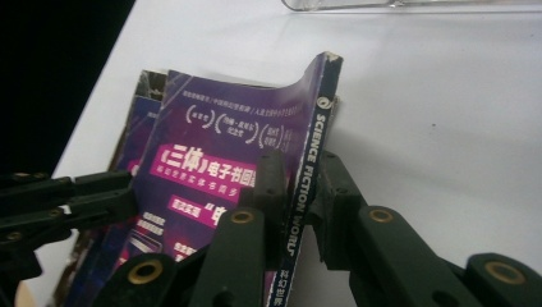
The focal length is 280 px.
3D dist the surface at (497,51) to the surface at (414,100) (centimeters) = 4
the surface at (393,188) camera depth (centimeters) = 13
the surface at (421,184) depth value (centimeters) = 13
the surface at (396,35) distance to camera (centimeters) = 15
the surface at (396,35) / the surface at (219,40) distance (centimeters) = 15
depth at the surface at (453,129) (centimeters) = 13
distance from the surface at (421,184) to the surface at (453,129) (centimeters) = 3
